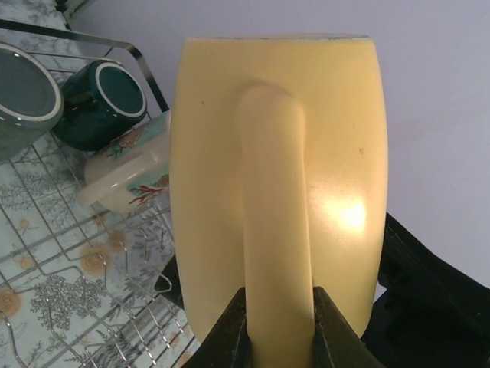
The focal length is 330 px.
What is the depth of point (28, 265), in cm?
34.0
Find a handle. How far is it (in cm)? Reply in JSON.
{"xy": [269, 109], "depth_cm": 7.2}
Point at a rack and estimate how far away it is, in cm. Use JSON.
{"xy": [66, 264], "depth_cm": 37.4}
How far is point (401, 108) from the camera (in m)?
0.461
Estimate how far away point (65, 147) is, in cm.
42.6
